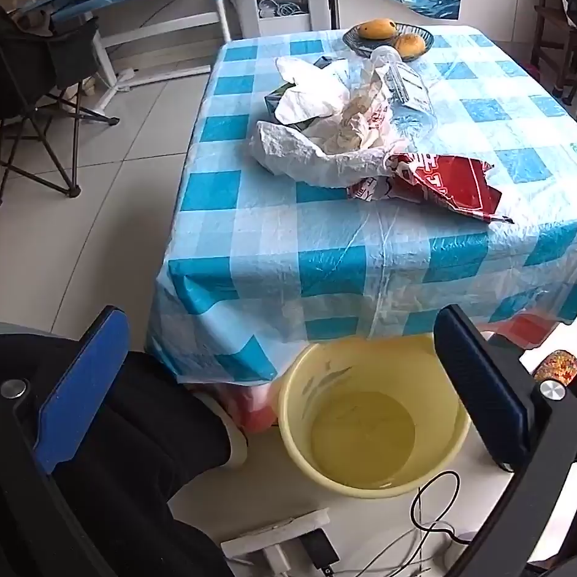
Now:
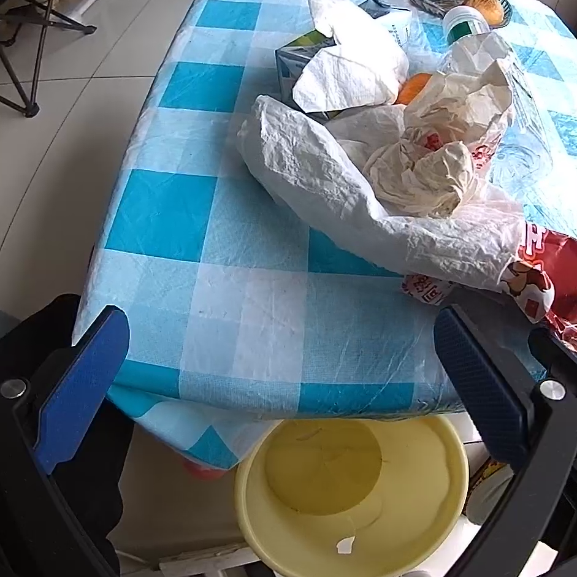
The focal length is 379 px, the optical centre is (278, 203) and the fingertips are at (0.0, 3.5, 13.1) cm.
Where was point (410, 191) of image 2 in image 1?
[340, 146]
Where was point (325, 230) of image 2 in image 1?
[302, 177]
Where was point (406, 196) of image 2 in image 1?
[339, 149]
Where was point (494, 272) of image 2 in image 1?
[381, 162]
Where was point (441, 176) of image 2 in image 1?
[351, 131]
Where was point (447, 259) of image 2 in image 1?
[358, 164]
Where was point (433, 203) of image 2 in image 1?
[351, 146]
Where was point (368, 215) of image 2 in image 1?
[316, 156]
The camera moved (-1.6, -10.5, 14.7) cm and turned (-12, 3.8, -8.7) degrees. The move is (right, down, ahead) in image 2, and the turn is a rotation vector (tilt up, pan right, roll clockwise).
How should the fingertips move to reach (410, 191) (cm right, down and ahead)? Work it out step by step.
In image 1: (340, 146)
Lens distortion: small
With the camera's turn undone = (340, 146) rotated by (12, -3.8, 8.7) degrees = (331, 71)
Shift in y = 71 - 191 = -120 px
Pixels from centre = 71 - 203 = -132 px
Depth = (focal length * move down - pixels from centre * move ahead) / shift = (379 * (-10.5) - (-132) * 14.7) / (-120) = (-3979.5 - (-1940.4)) / (-120) = -2039.1 / (-120) = 17.0 cm
Right of the camera ~ 6.2 cm
Down from the camera ~ -0.5 cm
From the fingertips = (right, down, depth) - fingertips = (6.2, -0.5, 17.0) - (0.0, 3.5, 13.1) = (6.2, -4.0, 3.9) cm
Between the fingers? no
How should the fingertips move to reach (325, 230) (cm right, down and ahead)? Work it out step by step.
In image 1: (302, 177)
Lens distortion: small
With the camera's turn undone = (302, 177) rotated by (12, -3.8, 8.7) degrees = (287, 98)
Shift in y = 98 - 230 = -132 px
Pixels from centre = 98 - 203 = -105 px
Depth = (focal length * move down - pixels from centre * move ahead) / shift = (379 * (-10.5) - (-105) * 14.7) / (-132) = (-3979.5 - (-1543.5)) / (-132) = -2436 / (-132) = 18.5 cm
Right of the camera = (x - centre x) * depth / focal length = (325 - 278) * 18.5 / 379 = 2.3 cm
Down from the camera = (y - centre y) * depth / focal length = (230 - 203) * 18.5 / 379 = 1.3 cm
From the fingertips = (right, down, depth) - fingertips = (2.3, 1.3, 18.5) - (0.0, 3.5, 13.1) = (2.3, -2.2, 5.4) cm
Between the fingers? no
